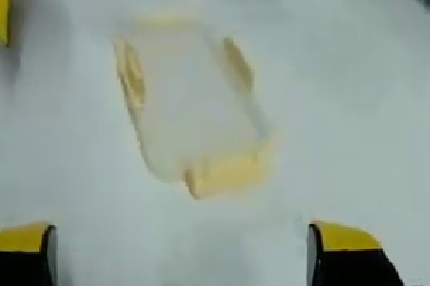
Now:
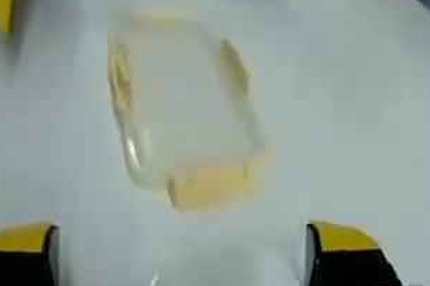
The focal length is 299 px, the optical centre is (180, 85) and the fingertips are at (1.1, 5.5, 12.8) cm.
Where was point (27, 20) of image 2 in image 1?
[24, 31]
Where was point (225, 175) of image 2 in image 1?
[237, 165]
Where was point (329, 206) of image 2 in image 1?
[333, 192]
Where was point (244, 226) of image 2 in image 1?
[258, 212]
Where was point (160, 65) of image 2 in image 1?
[165, 64]
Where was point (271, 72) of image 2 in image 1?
[272, 67]
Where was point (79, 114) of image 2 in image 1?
[92, 114]
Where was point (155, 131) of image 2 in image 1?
[167, 126]
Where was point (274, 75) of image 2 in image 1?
[275, 70]
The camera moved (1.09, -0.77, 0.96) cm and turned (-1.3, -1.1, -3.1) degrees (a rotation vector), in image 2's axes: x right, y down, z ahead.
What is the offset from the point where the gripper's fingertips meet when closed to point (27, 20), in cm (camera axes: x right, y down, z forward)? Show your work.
In image 1: (24, 31)
Lens distortion: too large to triangulate
Depth by eye ≈ 27.9 cm
Right of the camera ≈ -16.1 cm
Down from the camera ≈ -6.9 cm
From the fingertips = (right, down, depth) - fingertips = (-16.1, -6.9, 27.9) - (1.1, 5.5, 12.8) = (-17.2, -12.4, 15.1) cm
Would closing now pinch that exact spot? no
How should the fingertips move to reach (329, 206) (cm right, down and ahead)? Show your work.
In image 1: (333, 192)
Lens distortion: too large to triangulate
Depth by eye ≈ 20.1 cm
Right of the camera ≈ 11.7 cm
Down from the camera ≈ 9.5 cm
From the fingertips = (right, down, depth) - fingertips = (11.7, 9.5, 20.1) - (1.1, 5.5, 12.8) = (10.6, 4.0, 7.3) cm
Would closing now pinch that exact spot? no
